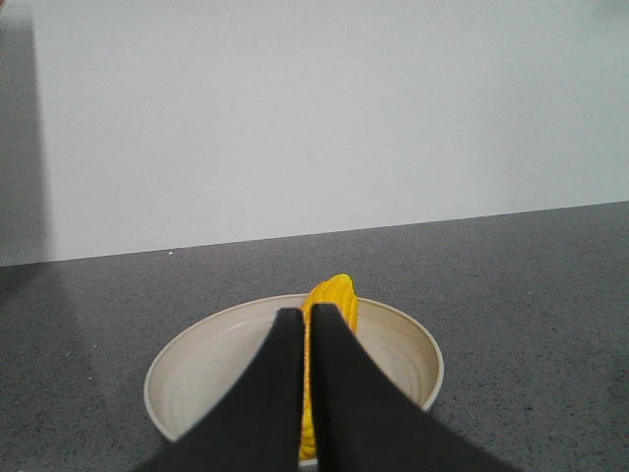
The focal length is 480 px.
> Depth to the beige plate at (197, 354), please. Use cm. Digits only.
37.4
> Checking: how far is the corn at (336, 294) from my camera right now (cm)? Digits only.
37.3
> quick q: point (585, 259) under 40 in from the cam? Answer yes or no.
yes
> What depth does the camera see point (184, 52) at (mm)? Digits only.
621
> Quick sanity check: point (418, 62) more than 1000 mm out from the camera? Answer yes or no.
no
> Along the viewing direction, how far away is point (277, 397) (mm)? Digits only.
77
